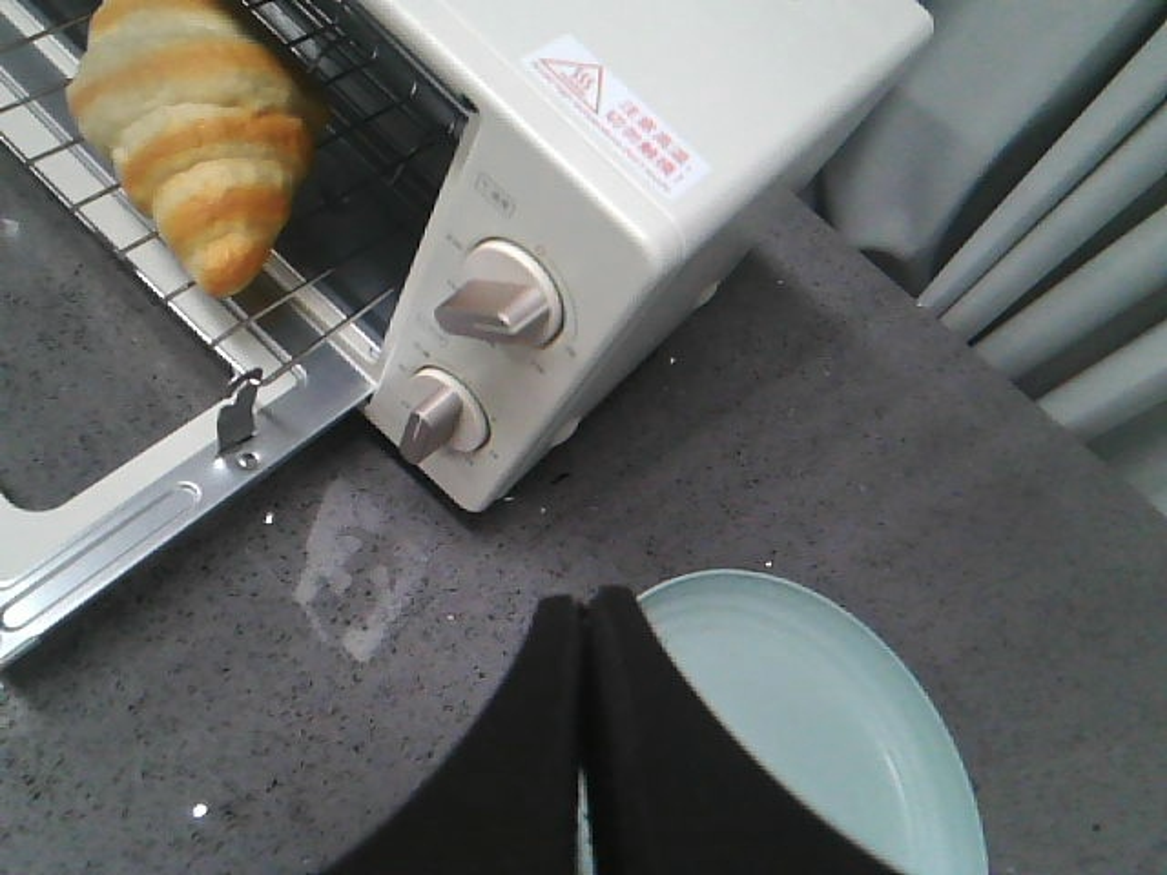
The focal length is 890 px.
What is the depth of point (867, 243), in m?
0.627
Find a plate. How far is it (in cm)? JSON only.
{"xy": [815, 697], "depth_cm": 41.9}
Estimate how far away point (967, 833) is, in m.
0.391
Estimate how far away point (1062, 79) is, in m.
0.509
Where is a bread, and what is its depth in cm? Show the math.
Location: (205, 119)
Edge pixels: (123, 184), (282, 58)
Apparent size = sqrt((282 - 123)^2 + (184 - 58)^2) = 203 px
Real size ≈ 7.1 cm
Depth = focal length * real size / apparent size = 890 * 7.1 / 203 = 31.1 cm
